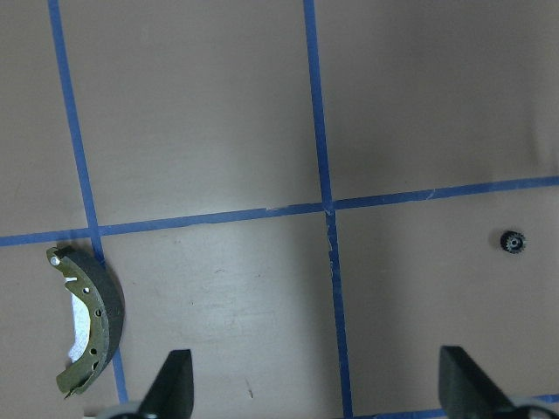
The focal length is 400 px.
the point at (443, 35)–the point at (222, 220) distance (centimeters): 28.0
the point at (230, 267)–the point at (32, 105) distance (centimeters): 25.2
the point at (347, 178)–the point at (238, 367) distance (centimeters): 23.3
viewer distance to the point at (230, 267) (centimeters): 42.0
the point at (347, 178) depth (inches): 16.0
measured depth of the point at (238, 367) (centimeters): 43.6
